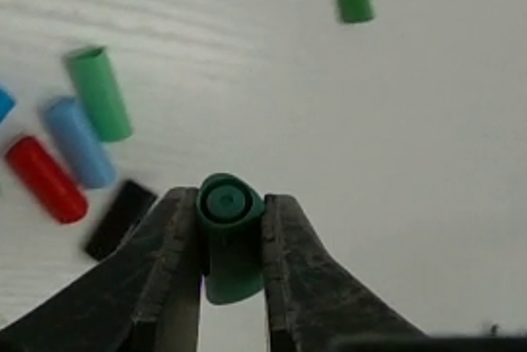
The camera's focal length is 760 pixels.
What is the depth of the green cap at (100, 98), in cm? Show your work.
Real span ~ 3.2 cm
Endpoints: (83, 49), (115, 141)
Apparent span = sqrt((115 - 83)**2 + (141 - 49)**2) = 97 px
Depth = focal length * real span / apparent span = 760 * 3.2 / 97 = 25.1 cm
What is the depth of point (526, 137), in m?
0.404
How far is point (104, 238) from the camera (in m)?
0.258
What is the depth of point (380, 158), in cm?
33.9
